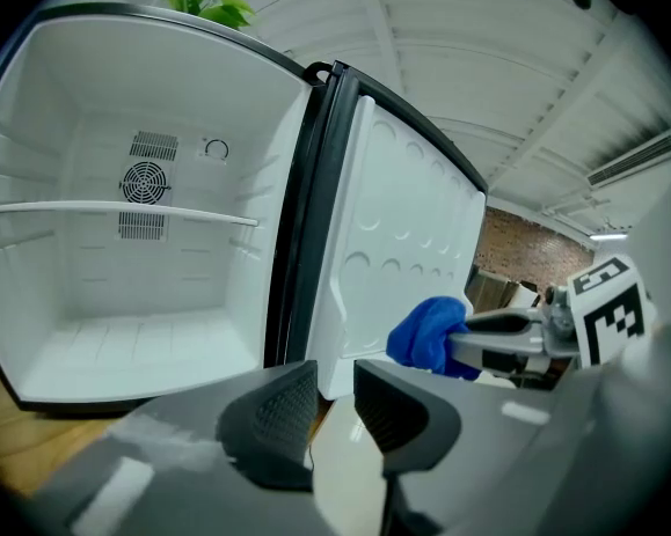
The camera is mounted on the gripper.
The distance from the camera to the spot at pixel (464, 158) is 0.26m.
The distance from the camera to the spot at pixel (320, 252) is 0.19m.
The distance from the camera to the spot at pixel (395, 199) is 0.23m.
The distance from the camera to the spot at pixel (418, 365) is 0.15m.
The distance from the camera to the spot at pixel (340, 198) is 0.18m.
